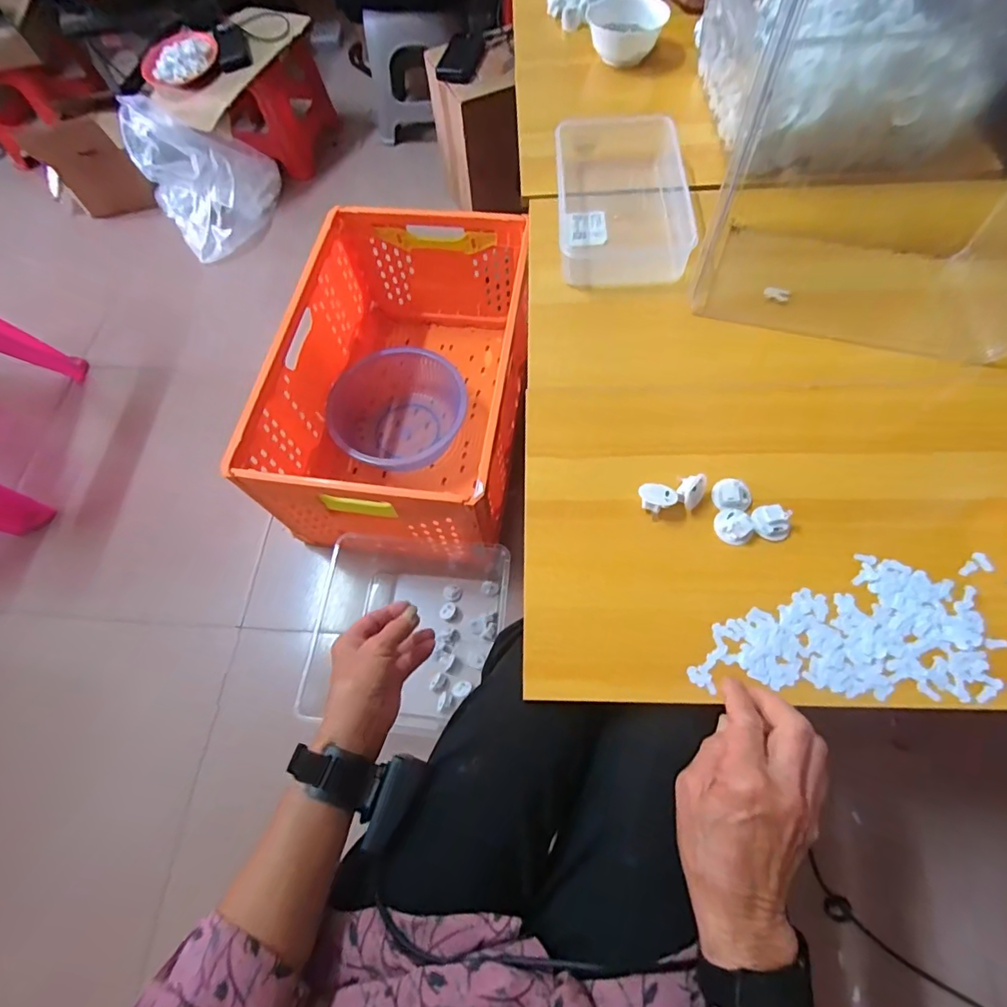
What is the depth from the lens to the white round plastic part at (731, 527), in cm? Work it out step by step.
Edges: (713, 527), (754, 527)
Real size parallel to the image plane ≈ 3.6 cm
Size in pixels = 754 - 713 = 41 px
Focal length ≈ 500 px
Distance from the camera = focal length * real size / size in pixels = 500 * 3.6 / 41 = 43.9 cm
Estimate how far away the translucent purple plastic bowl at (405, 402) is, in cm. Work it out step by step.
Edges: (325, 409), (467, 409)
Real size parallel to the image plane ≈ 30.1 cm
Size in pixels = 467 - 325 = 142 px
Distance from the camera = focal length * real size / size in pixels = 500 * 30.1 / 142 = 106.0 cm
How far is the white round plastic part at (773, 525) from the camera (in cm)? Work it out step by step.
Edges: (751, 522), (791, 522)
Real size parallel to the image plane ≈ 3.4 cm
Size in pixels = 791 - 751 = 40 px
Distance from the camera = focal length * real size / size in pixels = 500 * 3.4 / 40 = 42.5 cm
